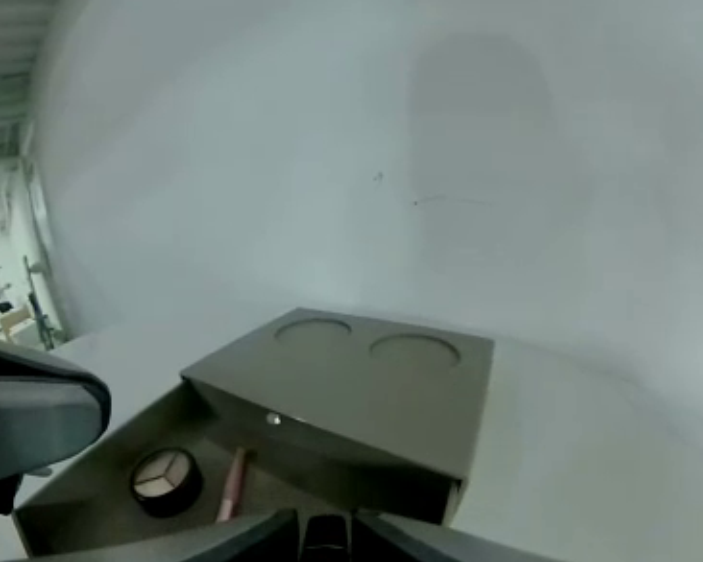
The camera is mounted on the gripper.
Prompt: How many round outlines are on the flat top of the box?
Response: There are two round outlines on the top of the box.

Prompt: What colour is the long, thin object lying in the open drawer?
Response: The long, thin object is pinkish.

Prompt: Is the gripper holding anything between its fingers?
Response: No, nothing can be seen held between the gripper's fingers.

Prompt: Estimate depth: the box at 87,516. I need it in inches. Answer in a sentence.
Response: That's 4.5 in.

